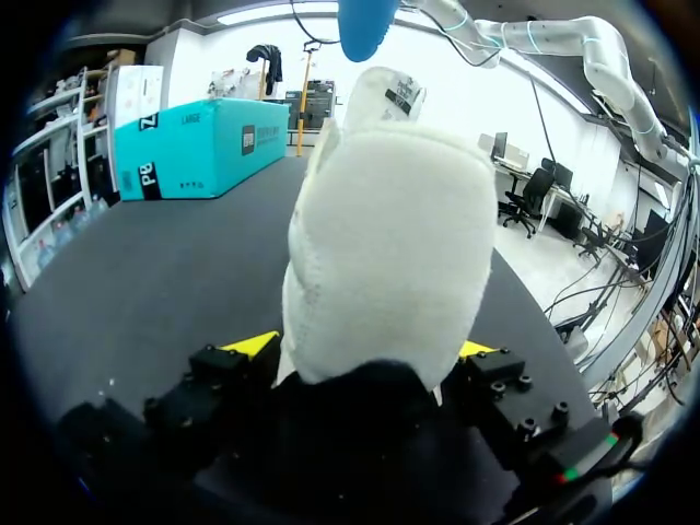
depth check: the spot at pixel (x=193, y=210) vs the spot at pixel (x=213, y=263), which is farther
My answer is the spot at pixel (x=193, y=210).

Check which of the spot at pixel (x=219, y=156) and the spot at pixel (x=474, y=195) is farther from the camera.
The spot at pixel (x=219, y=156).

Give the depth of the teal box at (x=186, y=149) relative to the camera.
About 25.0 centimeters.

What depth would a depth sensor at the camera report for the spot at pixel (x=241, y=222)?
Estimated at 24.8 centimeters.

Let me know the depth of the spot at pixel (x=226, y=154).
30.1 centimeters or so.

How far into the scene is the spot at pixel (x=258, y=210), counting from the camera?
Close to 27.9 centimeters.

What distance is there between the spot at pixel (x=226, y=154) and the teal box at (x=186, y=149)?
approx 7.1 centimeters

